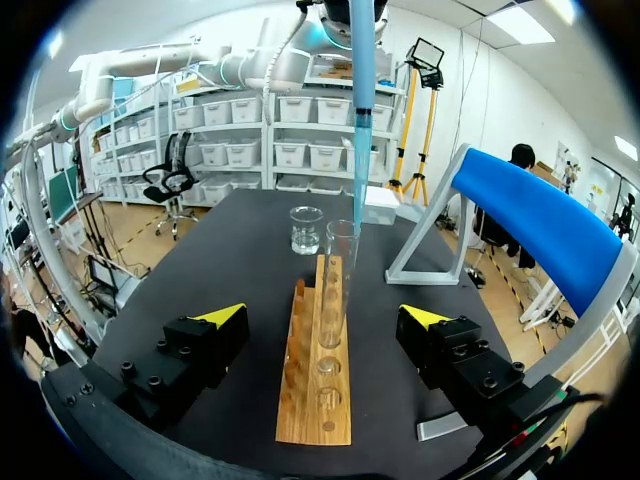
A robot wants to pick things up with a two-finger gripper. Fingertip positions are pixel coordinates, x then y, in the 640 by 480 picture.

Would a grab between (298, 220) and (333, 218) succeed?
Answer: No

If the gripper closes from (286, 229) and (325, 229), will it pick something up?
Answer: Yes

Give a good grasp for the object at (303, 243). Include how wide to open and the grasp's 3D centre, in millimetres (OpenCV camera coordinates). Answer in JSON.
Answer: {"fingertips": [[285, 225], [326, 227]], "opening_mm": 83, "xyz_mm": [-37, -14, 429]}

